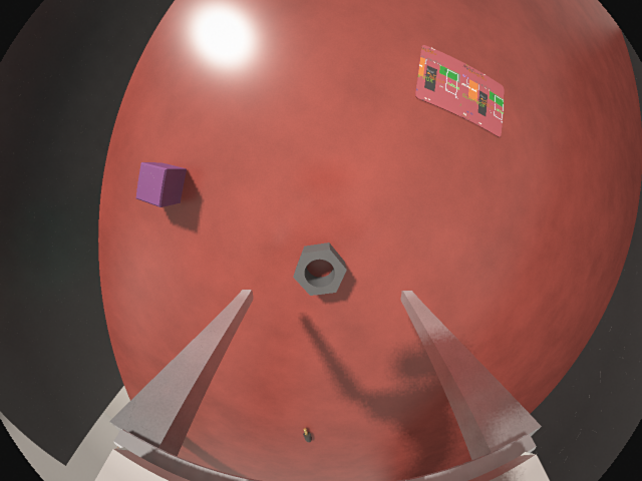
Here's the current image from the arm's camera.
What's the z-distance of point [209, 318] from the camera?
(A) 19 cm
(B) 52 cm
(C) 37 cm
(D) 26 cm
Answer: A
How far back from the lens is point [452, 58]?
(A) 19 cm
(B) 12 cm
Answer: B
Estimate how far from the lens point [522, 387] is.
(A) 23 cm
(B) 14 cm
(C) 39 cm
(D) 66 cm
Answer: A
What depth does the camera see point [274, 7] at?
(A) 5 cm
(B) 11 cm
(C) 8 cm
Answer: B
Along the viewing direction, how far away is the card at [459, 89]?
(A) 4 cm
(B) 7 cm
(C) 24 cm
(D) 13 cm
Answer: D
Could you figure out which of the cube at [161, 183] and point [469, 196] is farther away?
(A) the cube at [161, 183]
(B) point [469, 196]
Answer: B
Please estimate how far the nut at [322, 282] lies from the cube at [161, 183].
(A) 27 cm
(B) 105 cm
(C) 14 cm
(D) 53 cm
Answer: C
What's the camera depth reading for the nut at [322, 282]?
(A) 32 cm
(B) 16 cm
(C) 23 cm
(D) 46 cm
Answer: B
